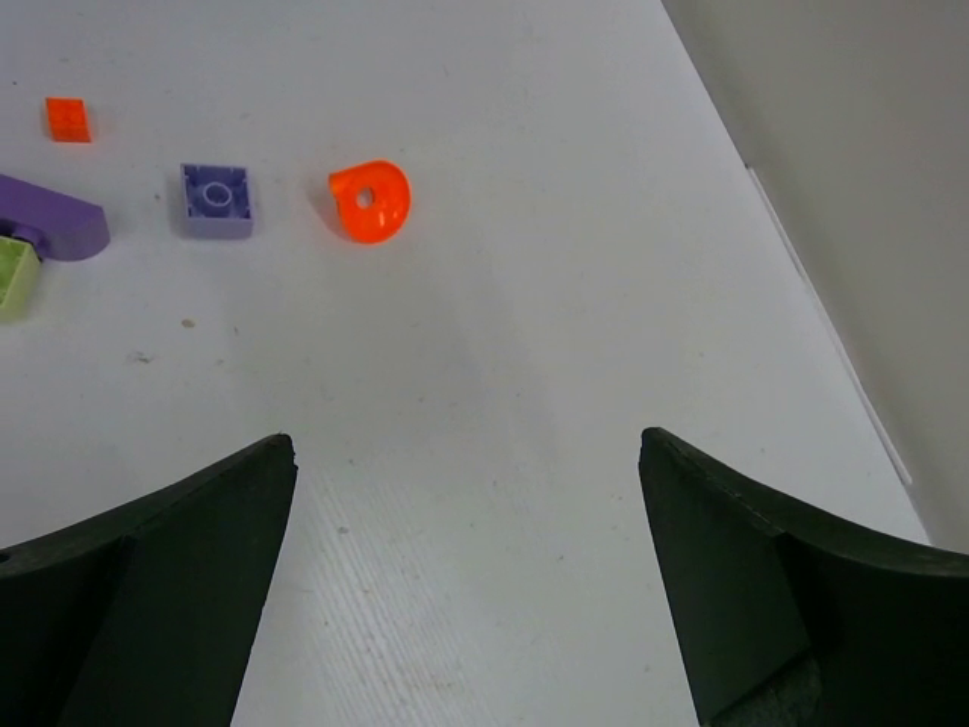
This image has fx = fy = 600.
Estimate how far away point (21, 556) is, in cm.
7.7
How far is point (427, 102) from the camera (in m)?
0.402
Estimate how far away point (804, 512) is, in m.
0.090
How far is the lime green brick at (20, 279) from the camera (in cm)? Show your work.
Real span ≈ 3.3 cm
Endpoints: (20, 241), (20, 315)
Apparent span = 315 − 241 = 74 px
Distance = focal length × real span ÷ apparent span = 600 × 3.3 ÷ 74 = 26.8 cm
